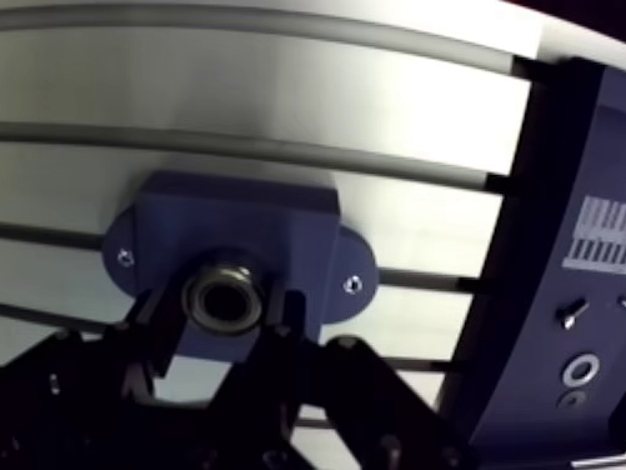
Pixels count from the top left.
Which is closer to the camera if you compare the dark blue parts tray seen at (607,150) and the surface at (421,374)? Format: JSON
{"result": "dark blue parts tray seen at (607,150)"}
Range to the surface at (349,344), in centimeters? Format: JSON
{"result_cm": 13}
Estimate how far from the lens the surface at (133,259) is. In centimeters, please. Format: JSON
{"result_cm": 19}
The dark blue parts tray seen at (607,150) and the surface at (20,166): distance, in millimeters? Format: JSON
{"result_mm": 256}
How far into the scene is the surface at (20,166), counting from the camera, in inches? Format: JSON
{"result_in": 7}
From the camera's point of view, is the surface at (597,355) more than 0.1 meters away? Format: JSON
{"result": true}
